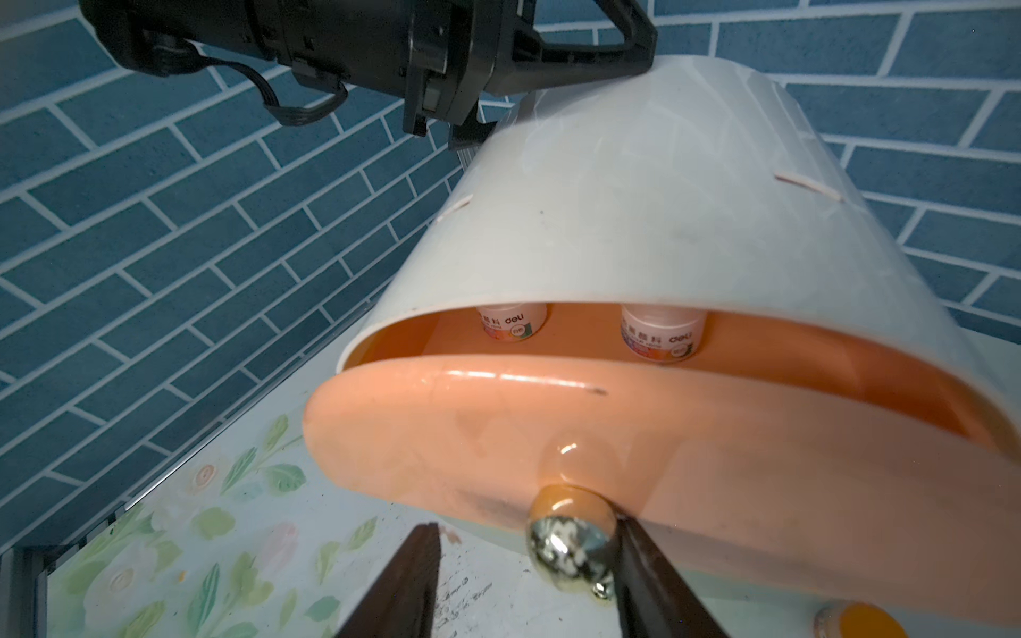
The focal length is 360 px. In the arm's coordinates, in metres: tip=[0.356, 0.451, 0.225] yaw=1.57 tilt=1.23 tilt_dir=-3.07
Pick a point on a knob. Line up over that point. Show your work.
Knob: at (572, 543)
Going straight down, the gripper lands at: (581, 635)
Offset right in the picture ≈ 0.015 m, ignoring height (the point only appears left of the landing spot because of the viewpoint)
Offset up in the picture ≈ -0.006 m, ignoring height (the point only appears above the landing spot because of the viewpoint)
Picture right, in the arm's axes = (cos(yaw), sin(yaw)) = (cos(1.57), sin(1.57)) = (0.001, 1.000)
Picture up, in the arm's axes = (-sin(yaw), cos(yaw)) = (-1.000, 0.001)
Move = offset right × picture right + offset up × picture up = 0.015 × (0.001, 1.000) + (-0.006) × (-1.000, 0.001) = (0.006, 0.015) m
Goal = tip + move = (0.356, 0.451) + (0.006, 0.015) = (0.362, 0.466) m
Distance to move = √(0.006² + 0.015²) = 0.016 m
Lined up before the move (within 0.02 m)? 0.016 < 0.02, so yes
